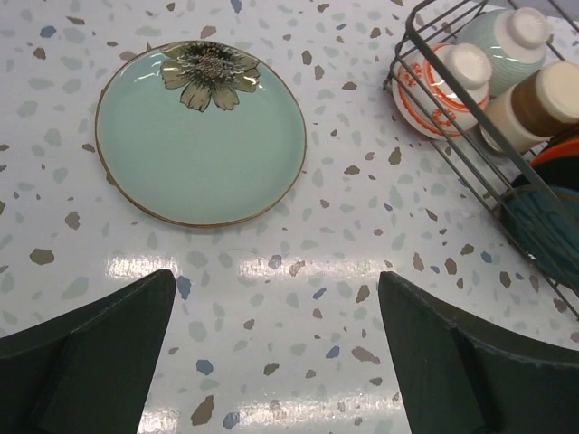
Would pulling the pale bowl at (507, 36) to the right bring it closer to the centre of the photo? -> no
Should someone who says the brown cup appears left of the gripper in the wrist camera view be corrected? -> yes
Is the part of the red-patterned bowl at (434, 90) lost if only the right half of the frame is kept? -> no
